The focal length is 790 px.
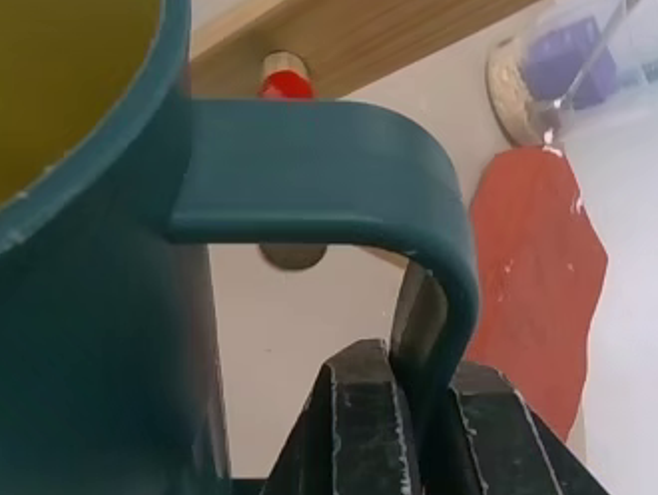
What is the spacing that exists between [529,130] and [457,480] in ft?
1.717

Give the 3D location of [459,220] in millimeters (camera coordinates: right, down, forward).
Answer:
(11, -2, 68)

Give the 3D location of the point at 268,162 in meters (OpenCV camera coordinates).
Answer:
(-0.005, -0.007, 0.071)

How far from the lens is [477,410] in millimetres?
74

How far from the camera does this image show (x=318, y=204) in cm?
6.6

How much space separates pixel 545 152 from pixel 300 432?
48.0cm

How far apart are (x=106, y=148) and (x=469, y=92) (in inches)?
20.89

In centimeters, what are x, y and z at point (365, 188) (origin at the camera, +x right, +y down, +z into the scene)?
(0.3, -0.5, 6.8)

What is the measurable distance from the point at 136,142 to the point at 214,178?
11mm

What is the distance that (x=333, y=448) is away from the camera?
0.226ft

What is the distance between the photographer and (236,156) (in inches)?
2.80

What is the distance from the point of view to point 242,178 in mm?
69

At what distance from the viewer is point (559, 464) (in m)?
0.068

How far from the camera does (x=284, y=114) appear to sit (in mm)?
76

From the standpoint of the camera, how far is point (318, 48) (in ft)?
0.533

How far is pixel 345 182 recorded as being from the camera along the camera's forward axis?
0.068m
